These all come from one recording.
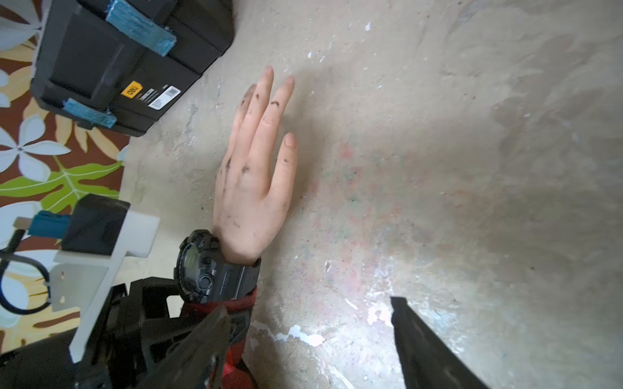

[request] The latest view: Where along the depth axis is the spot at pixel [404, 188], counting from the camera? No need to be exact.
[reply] about 0.18 metres
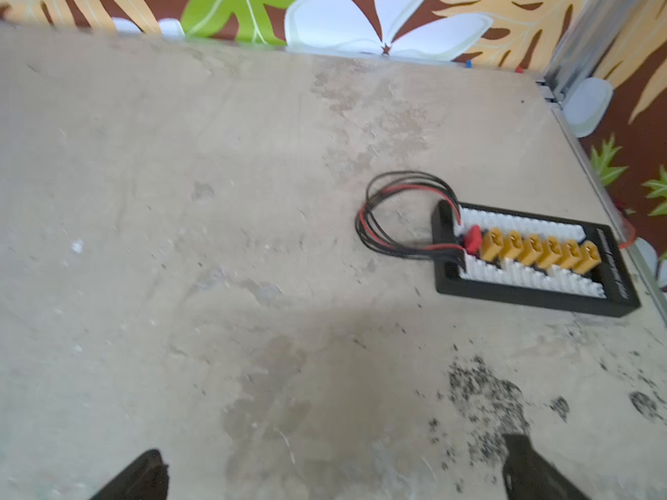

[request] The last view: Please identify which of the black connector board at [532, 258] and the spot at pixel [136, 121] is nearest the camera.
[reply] the black connector board at [532, 258]
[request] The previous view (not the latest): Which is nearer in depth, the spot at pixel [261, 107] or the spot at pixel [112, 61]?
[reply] the spot at pixel [261, 107]
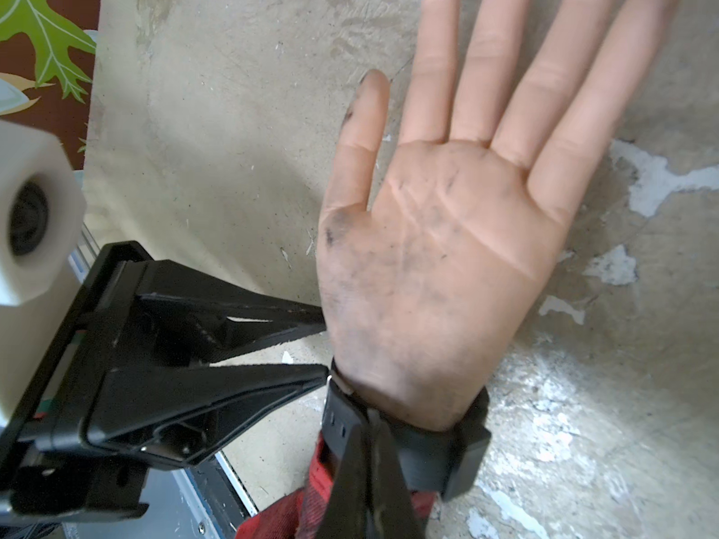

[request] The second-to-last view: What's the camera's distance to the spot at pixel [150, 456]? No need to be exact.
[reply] about 0.09 metres
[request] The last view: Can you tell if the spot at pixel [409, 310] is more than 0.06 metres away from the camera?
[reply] yes
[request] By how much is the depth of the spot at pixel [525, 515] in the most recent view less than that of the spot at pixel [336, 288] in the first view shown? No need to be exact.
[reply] 0.06 metres
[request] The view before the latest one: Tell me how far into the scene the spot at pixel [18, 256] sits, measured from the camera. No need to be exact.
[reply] about 0.22 metres
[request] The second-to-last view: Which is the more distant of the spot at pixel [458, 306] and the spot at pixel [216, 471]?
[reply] the spot at pixel [458, 306]
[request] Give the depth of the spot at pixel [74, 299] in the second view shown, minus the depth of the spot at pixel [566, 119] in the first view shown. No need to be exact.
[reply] 0.08 metres
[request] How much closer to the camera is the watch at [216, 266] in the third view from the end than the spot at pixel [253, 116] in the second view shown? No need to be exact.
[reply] 0.14 metres
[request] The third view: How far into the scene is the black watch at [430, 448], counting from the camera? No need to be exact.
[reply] about 0.10 metres
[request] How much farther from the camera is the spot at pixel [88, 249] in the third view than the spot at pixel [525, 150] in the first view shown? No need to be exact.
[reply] 0.31 metres
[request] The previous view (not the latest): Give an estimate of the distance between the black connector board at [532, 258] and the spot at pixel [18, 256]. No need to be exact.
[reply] about 0.34 metres
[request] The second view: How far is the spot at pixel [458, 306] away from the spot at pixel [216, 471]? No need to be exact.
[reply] about 0.17 metres
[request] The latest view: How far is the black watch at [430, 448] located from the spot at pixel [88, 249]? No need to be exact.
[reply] about 0.56 metres
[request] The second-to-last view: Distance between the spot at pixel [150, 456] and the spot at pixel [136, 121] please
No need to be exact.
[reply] about 0.28 metres
